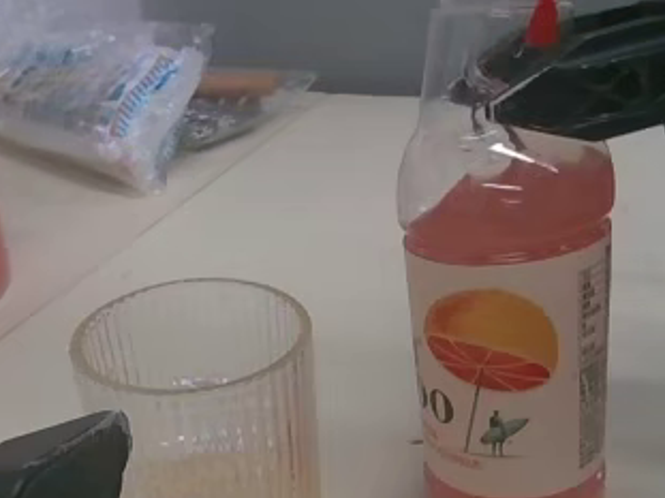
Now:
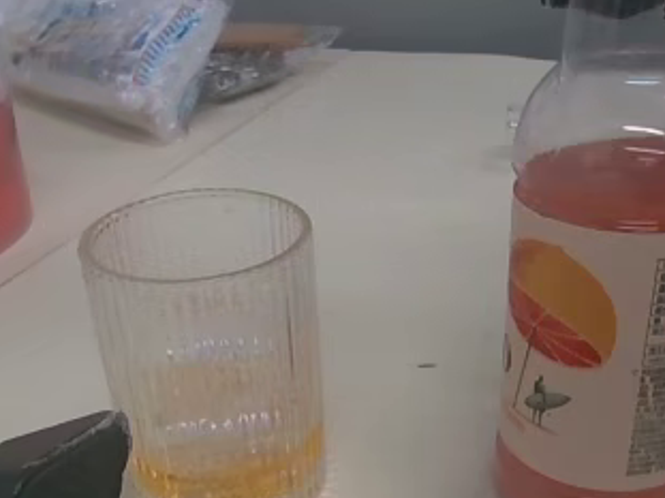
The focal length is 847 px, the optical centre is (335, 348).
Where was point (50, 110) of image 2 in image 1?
[24, 158]
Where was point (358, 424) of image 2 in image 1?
out of view
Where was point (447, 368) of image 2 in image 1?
hidden
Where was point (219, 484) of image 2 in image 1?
out of view
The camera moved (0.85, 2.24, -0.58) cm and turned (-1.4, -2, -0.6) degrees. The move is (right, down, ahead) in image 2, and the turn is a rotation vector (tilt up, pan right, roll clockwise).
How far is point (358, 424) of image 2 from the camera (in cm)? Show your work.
Same point in image 1: out of view, so can't triangulate
Depth ≈ 31.6 cm
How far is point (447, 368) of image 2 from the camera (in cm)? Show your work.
Same point in image 1: hidden, so can't triangulate
Depth ≈ 34.2 cm
